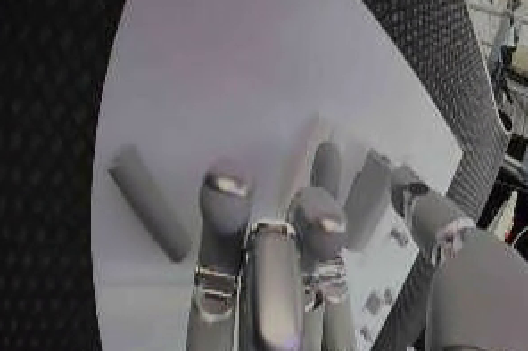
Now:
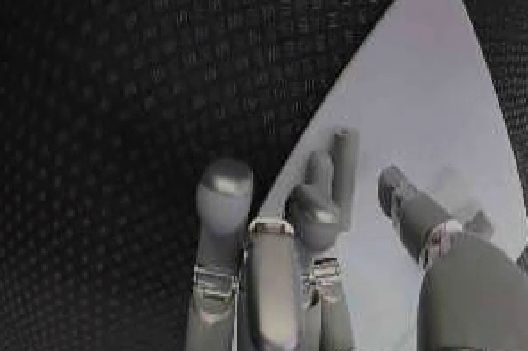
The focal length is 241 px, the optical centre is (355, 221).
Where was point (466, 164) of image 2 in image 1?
[338, 103]
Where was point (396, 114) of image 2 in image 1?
[202, 88]
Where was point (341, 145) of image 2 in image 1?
[124, 174]
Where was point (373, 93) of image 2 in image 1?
[159, 80]
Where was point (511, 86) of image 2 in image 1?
out of view
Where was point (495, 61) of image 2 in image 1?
out of view
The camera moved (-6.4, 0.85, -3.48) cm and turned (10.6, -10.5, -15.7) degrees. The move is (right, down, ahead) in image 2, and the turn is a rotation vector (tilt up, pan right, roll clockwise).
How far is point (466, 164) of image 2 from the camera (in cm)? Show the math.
Same point in image 1: (338, 103)
Lens distortion: too large to triangulate
Depth ~ 18.9 cm
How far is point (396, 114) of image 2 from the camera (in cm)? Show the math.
Same point in image 1: (202, 88)
Lens distortion: too large to triangulate
Depth ~ 14.4 cm
